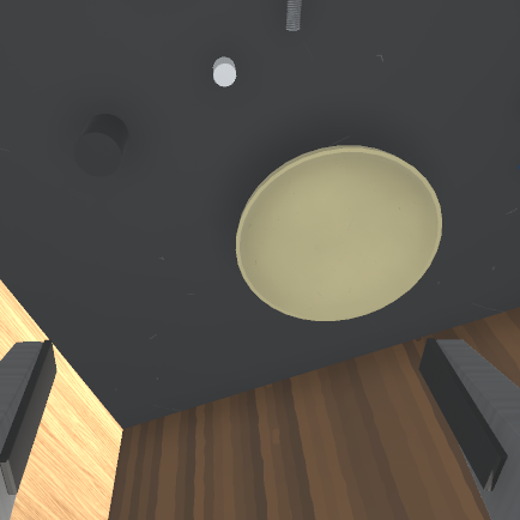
the spot at (405, 403) vertical offset from gripper line, gripper frame: Down by 0.29 metres.
the bowl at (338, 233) horizontal side vs hand: Right.
Euclidean distance to the cap from fingertips: 0.28 metres.
fingertips → the spot at (18, 164): 0.35 metres.
